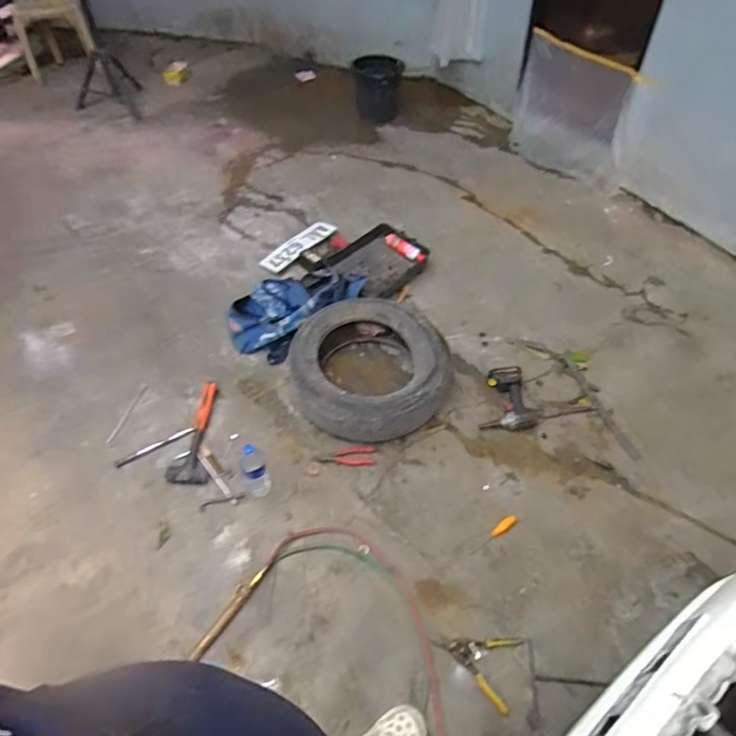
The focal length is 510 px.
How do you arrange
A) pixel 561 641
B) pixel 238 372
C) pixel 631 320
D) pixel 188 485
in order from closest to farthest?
pixel 561 641
pixel 188 485
pixel 238 372
pixel 631 320

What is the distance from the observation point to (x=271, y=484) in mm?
1523

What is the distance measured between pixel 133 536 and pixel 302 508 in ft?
1.590

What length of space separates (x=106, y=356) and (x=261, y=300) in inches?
22.26

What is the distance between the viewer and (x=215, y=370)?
5.885ft

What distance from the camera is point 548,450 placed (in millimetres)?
1626

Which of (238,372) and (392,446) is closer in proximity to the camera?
(392,446)

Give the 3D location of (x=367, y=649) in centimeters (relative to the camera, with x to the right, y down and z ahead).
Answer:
(-0.1, 71.0, 128.3)

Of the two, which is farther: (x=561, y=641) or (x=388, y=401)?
(x=388, y=401)

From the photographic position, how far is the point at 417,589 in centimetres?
137.9

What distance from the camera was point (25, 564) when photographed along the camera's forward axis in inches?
54.90

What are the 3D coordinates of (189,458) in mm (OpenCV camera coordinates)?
(-549, 280, 1562)

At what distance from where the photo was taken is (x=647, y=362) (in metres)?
1.830

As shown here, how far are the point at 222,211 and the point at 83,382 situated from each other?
36.91 inches

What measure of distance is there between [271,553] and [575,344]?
4.202 feet

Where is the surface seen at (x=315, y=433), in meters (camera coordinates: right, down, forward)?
(-0.166, 0.207, 1.610)

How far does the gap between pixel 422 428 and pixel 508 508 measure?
14.07 inches

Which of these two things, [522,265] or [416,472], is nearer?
[416,472]

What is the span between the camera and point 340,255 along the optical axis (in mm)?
2032

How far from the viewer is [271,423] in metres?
1.631

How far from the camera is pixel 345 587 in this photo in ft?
4.510

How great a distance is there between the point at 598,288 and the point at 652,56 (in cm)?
107.6

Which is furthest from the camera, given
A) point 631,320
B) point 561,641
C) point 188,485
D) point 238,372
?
point 631,320
